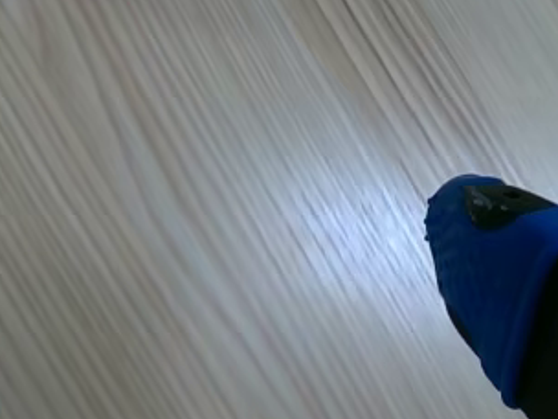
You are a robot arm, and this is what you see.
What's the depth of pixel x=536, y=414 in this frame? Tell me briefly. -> Looks like 101 millimeters.
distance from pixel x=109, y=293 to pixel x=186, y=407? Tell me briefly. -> Roughly 42 millimeters.
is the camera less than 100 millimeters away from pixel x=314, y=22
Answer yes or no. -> No.
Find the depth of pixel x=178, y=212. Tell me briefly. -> Roughly 227 millimeters from the viewpoint.
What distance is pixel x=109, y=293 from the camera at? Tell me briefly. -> About 219 millimeters from the camera.
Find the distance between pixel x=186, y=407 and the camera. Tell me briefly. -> Depth: 220 millimeters.
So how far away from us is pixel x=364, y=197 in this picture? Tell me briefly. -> I'd say 243 millimeters.
